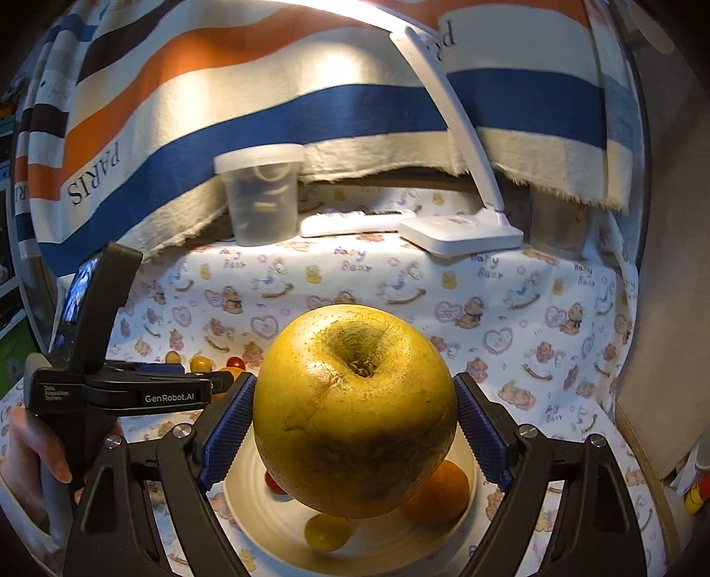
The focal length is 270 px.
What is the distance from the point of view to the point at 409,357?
0.096 meters

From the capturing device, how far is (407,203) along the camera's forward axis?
1.094 feet

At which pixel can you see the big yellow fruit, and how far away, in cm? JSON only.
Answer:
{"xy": [355, 413], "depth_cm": 8.0}

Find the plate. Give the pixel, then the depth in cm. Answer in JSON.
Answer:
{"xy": [249, 511], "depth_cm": 13.8}

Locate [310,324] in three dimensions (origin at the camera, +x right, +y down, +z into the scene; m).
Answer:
(-0.017, 0.010, 0.104)

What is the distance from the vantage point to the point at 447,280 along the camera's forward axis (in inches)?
9.87

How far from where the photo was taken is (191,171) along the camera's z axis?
9.34 inches

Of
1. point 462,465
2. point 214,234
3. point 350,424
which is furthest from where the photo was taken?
point 214,234

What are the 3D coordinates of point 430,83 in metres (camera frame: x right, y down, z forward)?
(0.069, -0.199, 0.185)

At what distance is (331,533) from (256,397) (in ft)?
0.364

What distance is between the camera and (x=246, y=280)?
0.275 metres

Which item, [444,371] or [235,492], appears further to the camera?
[235,492]

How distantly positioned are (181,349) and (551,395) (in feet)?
1.572

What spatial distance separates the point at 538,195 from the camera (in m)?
0.241

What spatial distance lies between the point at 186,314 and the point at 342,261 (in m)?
0.228

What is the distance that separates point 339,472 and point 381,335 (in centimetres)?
5.3

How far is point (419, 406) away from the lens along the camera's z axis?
0.085 meters

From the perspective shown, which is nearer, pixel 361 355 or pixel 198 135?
pixel 361 355

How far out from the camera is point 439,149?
29.4cm
